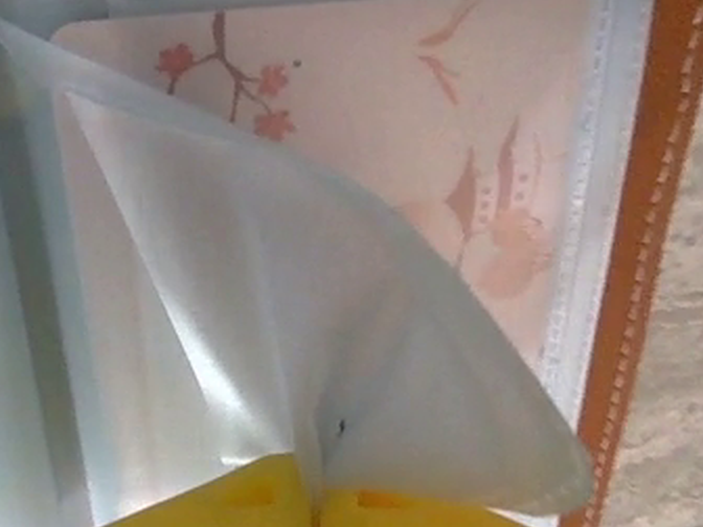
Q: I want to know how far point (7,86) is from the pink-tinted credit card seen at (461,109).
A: 46mm
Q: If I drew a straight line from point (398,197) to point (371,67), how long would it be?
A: 15mm
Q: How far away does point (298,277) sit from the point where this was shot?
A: 79mm
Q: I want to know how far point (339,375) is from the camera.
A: 85mm
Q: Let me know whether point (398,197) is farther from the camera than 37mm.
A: yes
